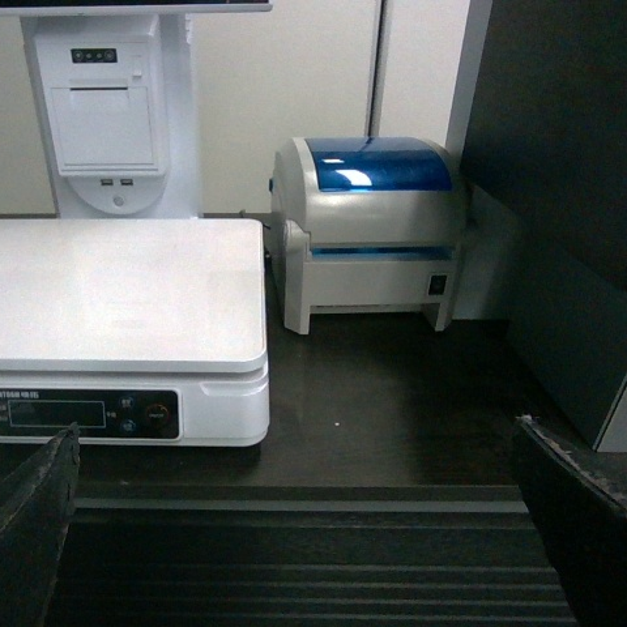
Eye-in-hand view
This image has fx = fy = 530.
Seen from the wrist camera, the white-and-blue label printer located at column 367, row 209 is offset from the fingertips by 10 cm to the right.
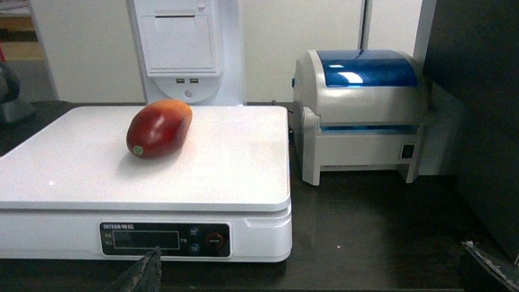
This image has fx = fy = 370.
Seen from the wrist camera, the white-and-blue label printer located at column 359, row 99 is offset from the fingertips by 10 cm to the right.
